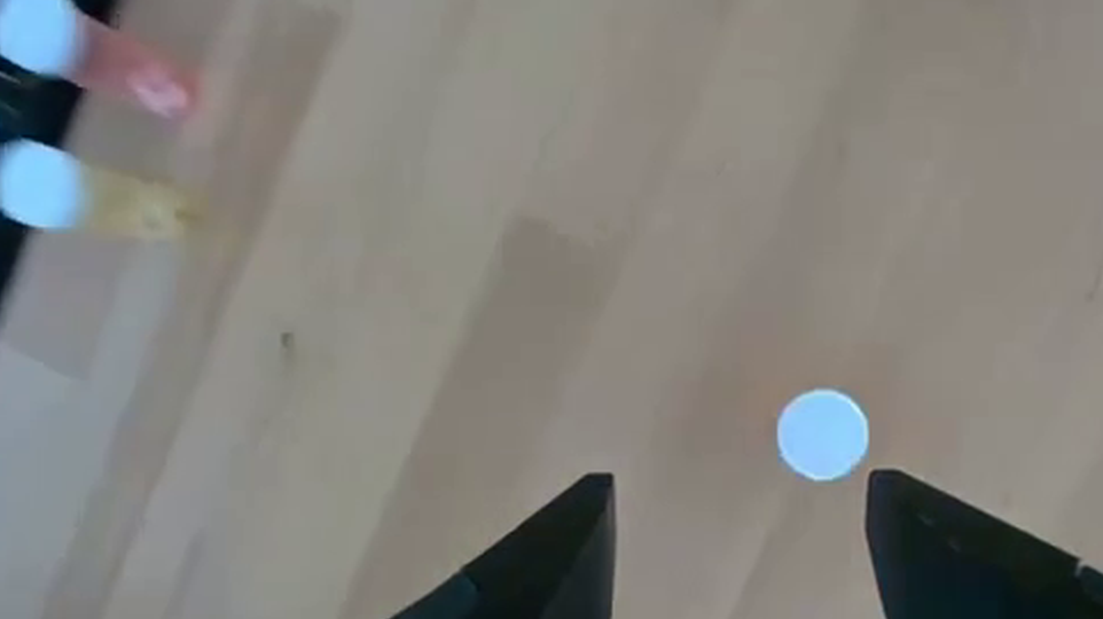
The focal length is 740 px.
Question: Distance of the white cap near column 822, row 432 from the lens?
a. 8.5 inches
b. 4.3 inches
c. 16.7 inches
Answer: a. 8.5 inches

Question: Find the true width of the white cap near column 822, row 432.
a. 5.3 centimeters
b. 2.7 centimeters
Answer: b. 2.7 centimeters

